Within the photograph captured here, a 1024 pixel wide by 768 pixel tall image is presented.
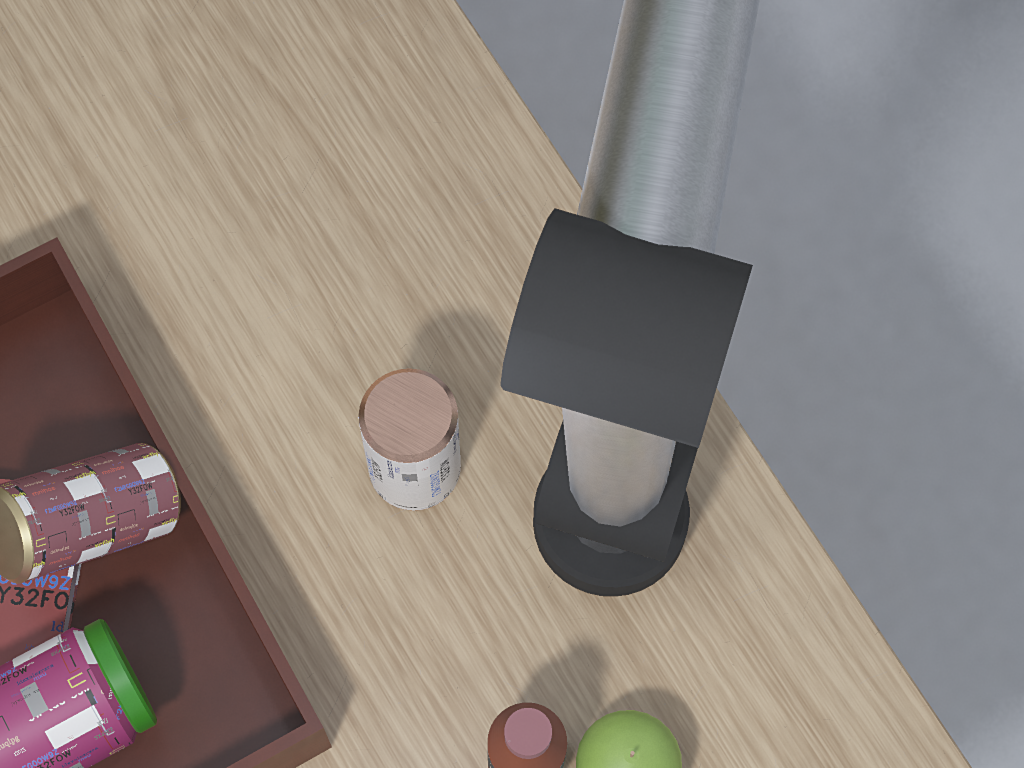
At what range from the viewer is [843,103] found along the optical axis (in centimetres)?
236.9

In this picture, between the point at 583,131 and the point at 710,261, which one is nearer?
the point at 710,261

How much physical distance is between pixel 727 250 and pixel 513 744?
1090mm

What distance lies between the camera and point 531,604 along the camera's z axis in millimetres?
1468

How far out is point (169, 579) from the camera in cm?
146.9

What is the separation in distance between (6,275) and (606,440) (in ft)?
1.984

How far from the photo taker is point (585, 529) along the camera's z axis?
4.513 ft

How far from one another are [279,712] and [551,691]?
18.8 centimetres

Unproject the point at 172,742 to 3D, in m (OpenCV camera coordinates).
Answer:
(-0.232, 0.245, 1.431)

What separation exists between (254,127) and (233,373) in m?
0.199

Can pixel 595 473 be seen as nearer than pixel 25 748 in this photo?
Yes

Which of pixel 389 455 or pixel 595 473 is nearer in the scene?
pixel 595 473

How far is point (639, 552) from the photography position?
138.0 cm

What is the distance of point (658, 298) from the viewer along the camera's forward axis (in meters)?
0.877

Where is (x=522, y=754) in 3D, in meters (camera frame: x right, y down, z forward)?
(0.007, 0.232, 1.309)

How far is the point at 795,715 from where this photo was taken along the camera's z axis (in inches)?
56.82

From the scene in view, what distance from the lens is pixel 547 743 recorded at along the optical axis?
1.311 m
